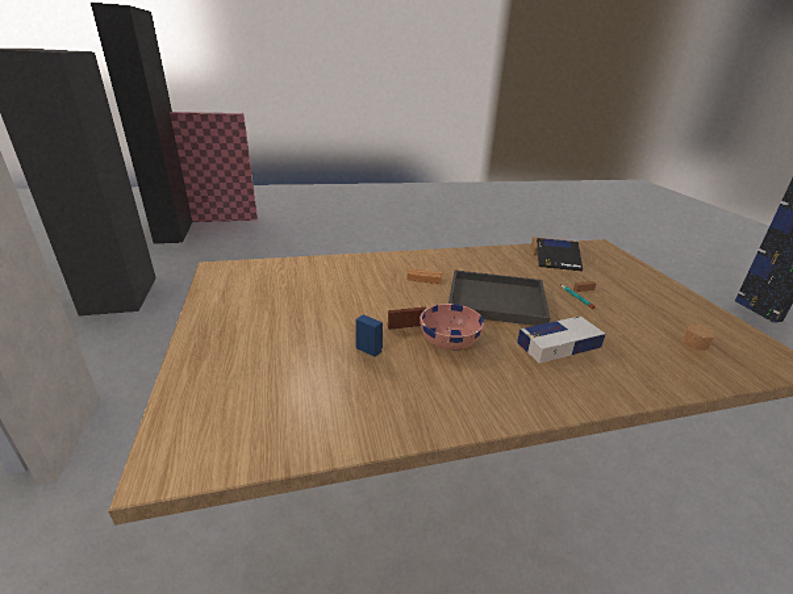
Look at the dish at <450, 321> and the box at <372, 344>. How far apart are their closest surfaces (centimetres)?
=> 8.1 cm
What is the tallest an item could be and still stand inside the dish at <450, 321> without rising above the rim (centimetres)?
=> 3.7 cm
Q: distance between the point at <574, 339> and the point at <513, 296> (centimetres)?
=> 23.3 cm
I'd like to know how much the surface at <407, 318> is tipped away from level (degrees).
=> 89°
